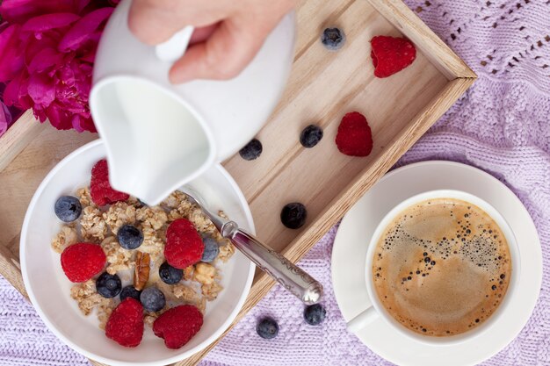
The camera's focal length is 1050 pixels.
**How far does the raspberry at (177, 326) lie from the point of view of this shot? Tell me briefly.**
0.624 m from the camera.

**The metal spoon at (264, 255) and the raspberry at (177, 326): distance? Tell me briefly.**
Around 0.072 m, point to point.

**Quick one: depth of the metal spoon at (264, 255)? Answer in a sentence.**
It's roughly 0.601 m from the lens.

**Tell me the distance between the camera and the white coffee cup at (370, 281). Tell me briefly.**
Depth: 0.653 m.

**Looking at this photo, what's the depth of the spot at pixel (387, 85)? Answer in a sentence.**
The camera is 0.660 m from the spot at pixel (387, 85).

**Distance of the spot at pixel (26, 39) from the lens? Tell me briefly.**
0.609 m.

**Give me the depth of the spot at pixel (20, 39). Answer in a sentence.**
The spot at pixel (20, 39) sits about 0.610 m away.

